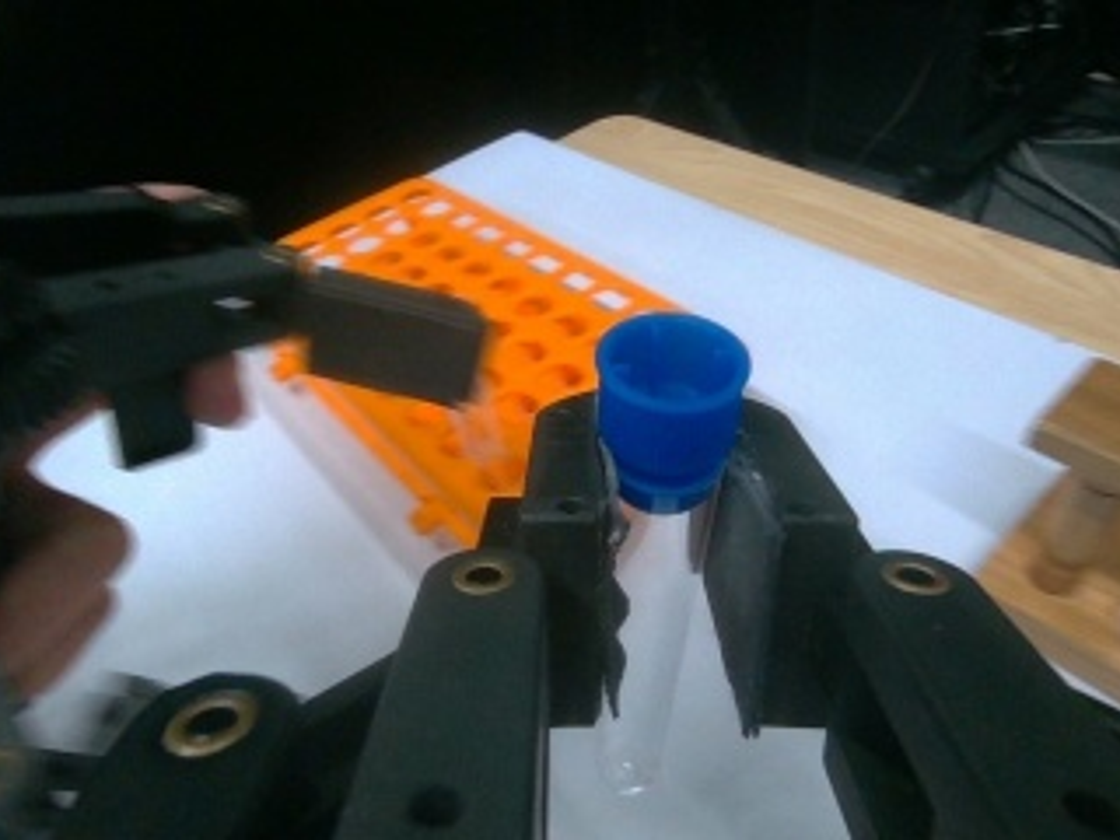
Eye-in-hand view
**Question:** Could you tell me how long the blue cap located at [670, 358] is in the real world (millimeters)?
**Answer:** 19 mm end to end.

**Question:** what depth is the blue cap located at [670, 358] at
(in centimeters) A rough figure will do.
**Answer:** Estimated at 7 cm.

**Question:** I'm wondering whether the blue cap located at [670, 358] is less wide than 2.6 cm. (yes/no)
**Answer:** yes

